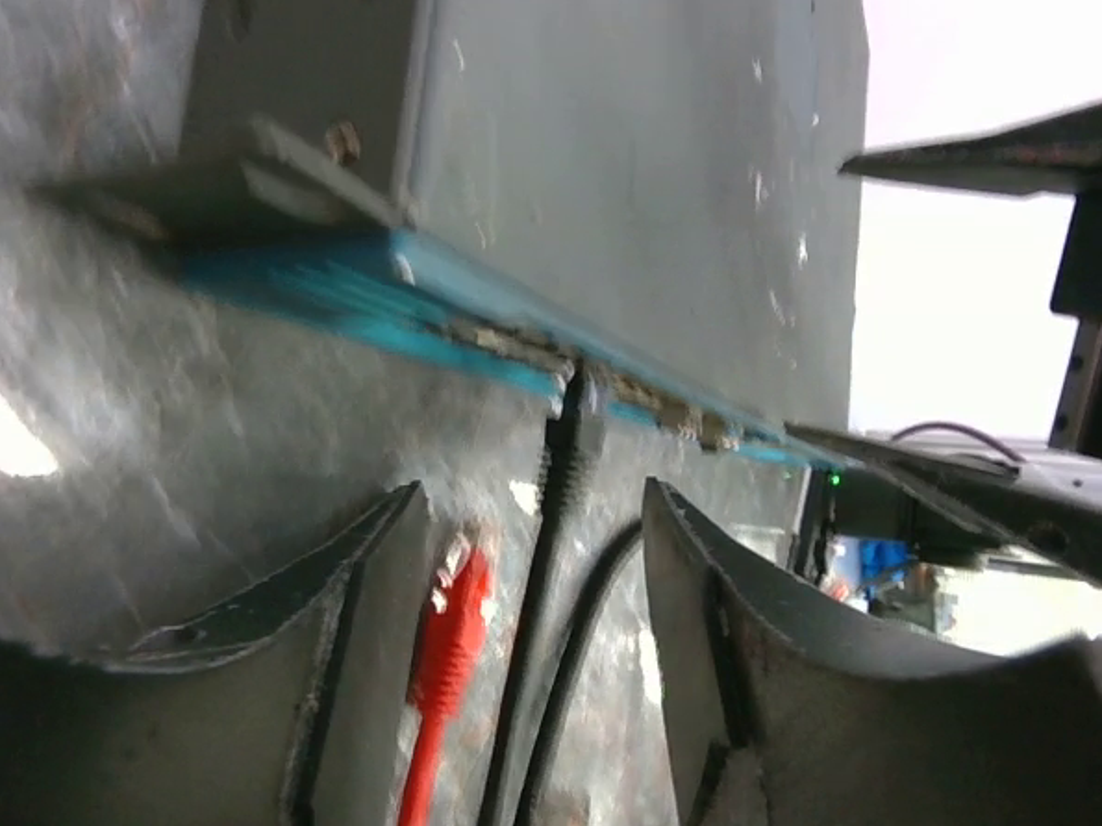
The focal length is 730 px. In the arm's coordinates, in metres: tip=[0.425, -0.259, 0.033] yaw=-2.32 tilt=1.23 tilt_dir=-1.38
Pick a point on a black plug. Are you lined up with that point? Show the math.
Black plug: pixel (576, 425)
Going straight down, the gripper lands at: (434, 489)
Error right in the image ≈ 0.010 m
Error up in the image ≈ 0.015 m
Image right, in the arm's axes = (cos(yaw), sin(yaw)) = (cos(-2.32), sin(-2.32)) = (-0.681, -0.732)
Image up, in the arm's axes = (-sin(yaw), cos(yaw)) = (0.732, -0.681)
Move = error right · image right + error up · image up = 0.010 · (-0.681, -0.732) + 0.015 · (0.732, -0.681) = (0.004, -0.018) m
New position = tip + move = (0.425, -0.259) + (0.004, -0.018) = (0.429, -0.277) m
Distance to move = √(0.004² + (-0.018)²) = 0.018 m
Lined up (within 0.02 m)? 0.018 < 0.02, so yes
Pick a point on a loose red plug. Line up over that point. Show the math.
Loose red plug: pixel (458, 608)
Going straight down, the gripper lands at: (434, 489)
Error right in the image ≈ -0.002 m
Error up in the image ≈ -0.024 m
Image right, in the arm's axes = (cos(yaw), sin(yaw)) = (cos(-2.32), sin(-2.32)) = (-0.681, -0.732)
Image up, in the arm's axes = (-sin(yaw), cos(yaw)) = (0.732, -0.681)
Move = error right · image right + error up · image up = -0.002 · (-0.681, -0.732) + (-0.024) · (0.732, -0.681) = (-0.016, 0.018) m
New position = tip + move = (0.425, -0.259) + (-0.016, 0.018) = (0.409, -0.241) m
Distance to move = √((-0.016)² + 0.018²) = 0.024 m
Lined up before the move (within 0.02 m)? 0.024 ≥ 0.02, so no
